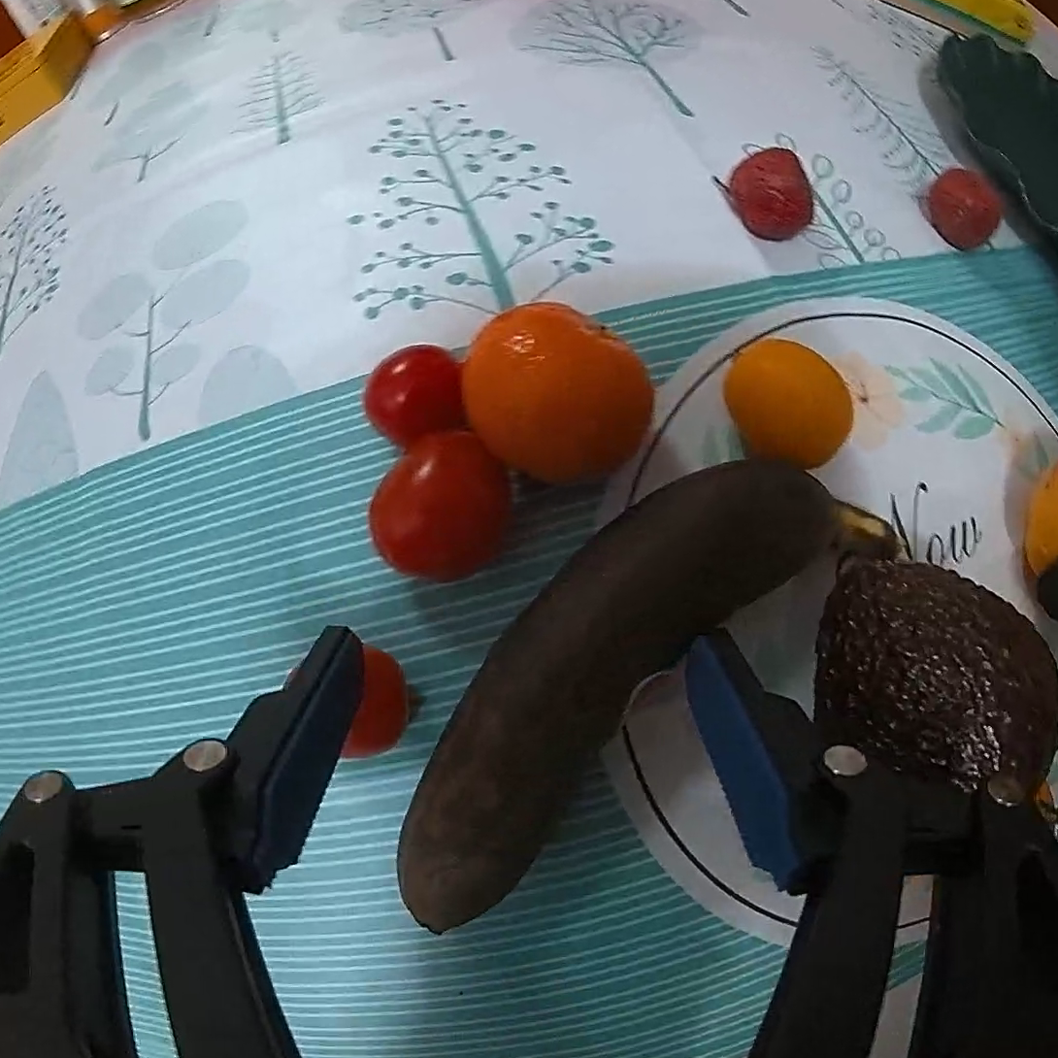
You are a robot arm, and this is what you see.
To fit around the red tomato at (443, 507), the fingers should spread 1.3 inches.
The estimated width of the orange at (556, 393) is 1.7 inches.
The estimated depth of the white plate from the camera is 6.0 inches.
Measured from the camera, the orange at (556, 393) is 4.9 inches away.
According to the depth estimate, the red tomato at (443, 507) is 5.2 inches from the camera.
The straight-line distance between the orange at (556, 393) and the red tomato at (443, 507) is 1.4 inches.
